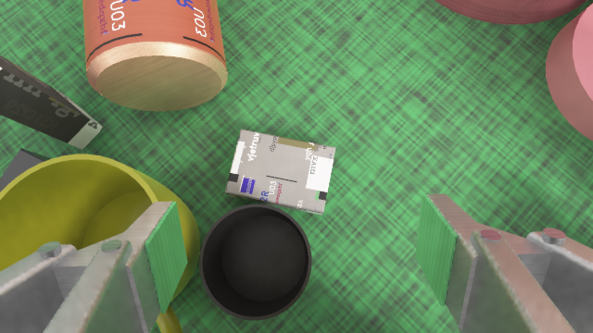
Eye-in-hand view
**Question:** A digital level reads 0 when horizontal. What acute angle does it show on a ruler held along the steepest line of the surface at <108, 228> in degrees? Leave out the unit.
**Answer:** 0

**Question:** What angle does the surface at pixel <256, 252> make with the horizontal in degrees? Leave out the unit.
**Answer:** 0

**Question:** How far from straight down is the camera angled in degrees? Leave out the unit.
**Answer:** 13

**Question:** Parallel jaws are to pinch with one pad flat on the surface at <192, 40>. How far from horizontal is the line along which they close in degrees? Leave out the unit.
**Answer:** 46

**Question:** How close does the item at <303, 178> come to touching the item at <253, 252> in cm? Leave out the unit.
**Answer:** 0.5

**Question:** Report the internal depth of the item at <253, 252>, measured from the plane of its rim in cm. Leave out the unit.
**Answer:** 3.7

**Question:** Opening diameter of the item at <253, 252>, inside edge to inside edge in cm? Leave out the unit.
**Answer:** 5.2

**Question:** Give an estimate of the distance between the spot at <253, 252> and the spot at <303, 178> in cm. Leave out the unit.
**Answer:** 5.3

